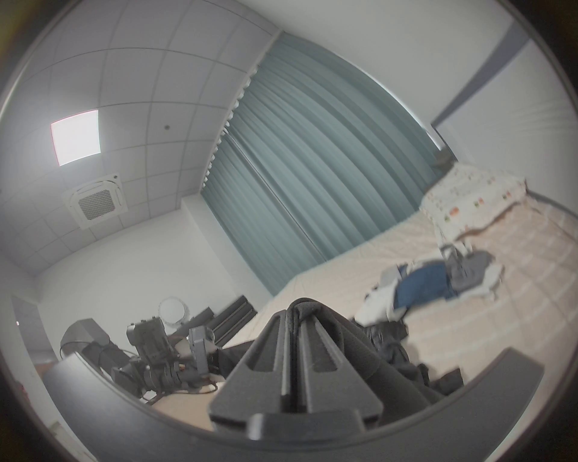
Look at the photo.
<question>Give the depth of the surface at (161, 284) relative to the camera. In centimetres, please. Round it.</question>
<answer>Approximately 229 cm.</answer>
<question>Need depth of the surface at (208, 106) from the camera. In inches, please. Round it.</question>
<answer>Looks like 65 in.</answer>
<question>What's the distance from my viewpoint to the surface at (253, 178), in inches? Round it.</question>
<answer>Estimated at 87 in.</answer>
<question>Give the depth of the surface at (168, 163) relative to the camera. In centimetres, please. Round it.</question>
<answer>199 cm.</answer>
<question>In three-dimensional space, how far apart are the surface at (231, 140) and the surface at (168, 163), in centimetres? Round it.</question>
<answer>It comes to 110 cm.</answer>
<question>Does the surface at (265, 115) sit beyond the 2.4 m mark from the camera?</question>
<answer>Nope.</answer>
